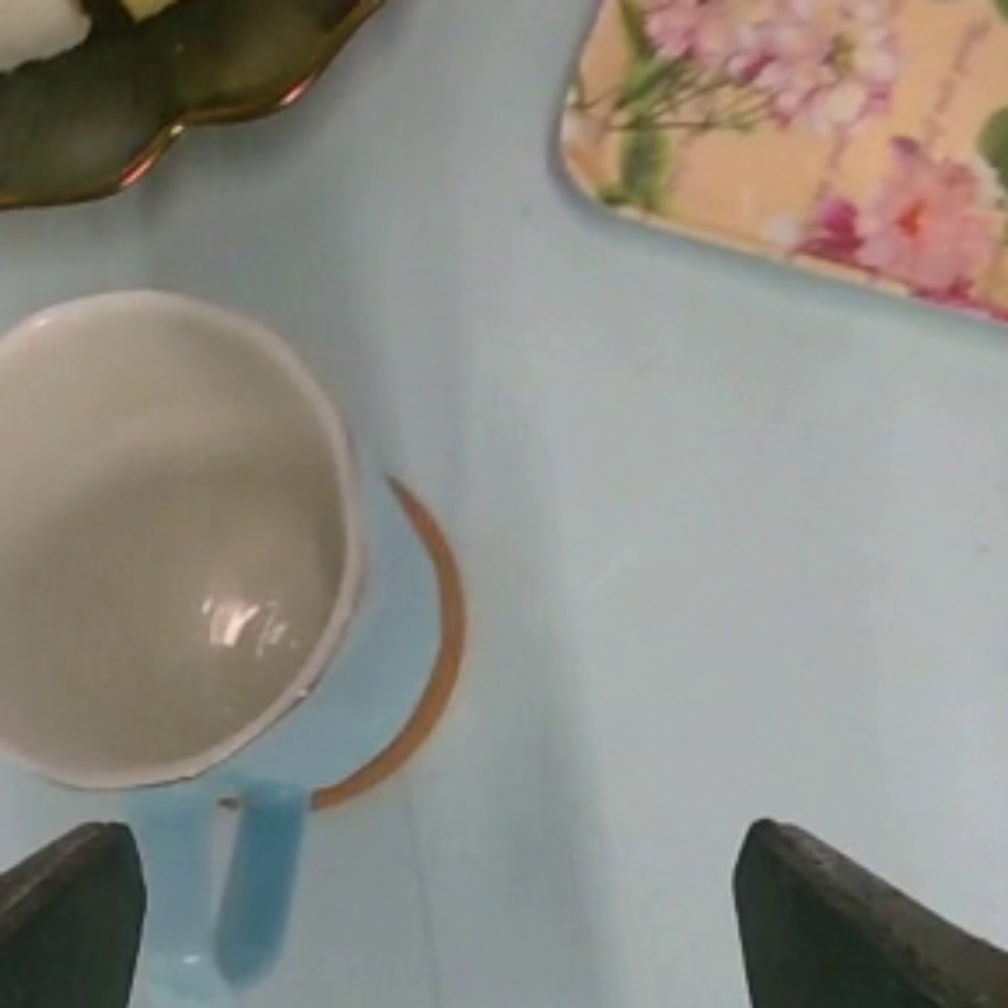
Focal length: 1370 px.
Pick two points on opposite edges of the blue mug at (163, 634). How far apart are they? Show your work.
Real span ≈ 7.2 cm
Edges: (6, 755), (369, 476)
Span in pixels = √((369 − 6)² + (755 − 476)²) = 458 px
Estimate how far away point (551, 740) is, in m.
0.318
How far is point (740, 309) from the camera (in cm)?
32.5
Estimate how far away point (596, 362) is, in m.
0.329
